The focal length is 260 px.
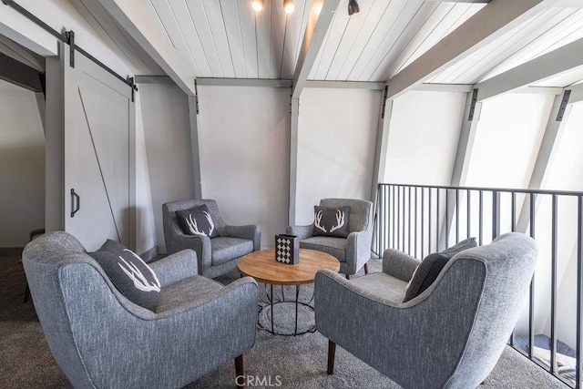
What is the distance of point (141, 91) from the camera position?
3361 millimetres

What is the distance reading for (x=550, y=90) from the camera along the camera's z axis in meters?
3.33

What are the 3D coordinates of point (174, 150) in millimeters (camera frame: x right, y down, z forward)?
(-1615, -603, 3594)

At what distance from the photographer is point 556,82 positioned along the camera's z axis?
10.5 feet

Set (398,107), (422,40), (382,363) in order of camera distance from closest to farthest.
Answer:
(382,363), (422,40), (398,107)

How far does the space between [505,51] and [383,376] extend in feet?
10.5

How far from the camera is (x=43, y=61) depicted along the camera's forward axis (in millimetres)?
2242

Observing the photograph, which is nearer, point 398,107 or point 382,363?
point 382,363

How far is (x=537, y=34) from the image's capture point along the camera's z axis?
2.36 m

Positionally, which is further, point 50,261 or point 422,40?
point 422,40

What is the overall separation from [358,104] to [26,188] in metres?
4.77

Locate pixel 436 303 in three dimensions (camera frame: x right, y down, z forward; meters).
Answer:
(0.56, 0.42, 1.01)

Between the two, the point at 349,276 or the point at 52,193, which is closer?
the point at 52,193

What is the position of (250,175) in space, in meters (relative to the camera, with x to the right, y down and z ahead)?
(-0.59, -0.27, 3.72)

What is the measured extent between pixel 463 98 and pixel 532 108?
2.95 feet

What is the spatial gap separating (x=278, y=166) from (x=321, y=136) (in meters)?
0.74

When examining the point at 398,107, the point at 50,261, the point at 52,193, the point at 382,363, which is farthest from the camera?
the point at 398,107

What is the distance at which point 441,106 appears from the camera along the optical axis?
140 inches

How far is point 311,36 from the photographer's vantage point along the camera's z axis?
203 cm

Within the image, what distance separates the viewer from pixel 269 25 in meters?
2.28

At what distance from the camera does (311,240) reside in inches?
117

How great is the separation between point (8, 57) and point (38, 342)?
8.59 ft

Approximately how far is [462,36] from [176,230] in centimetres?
321
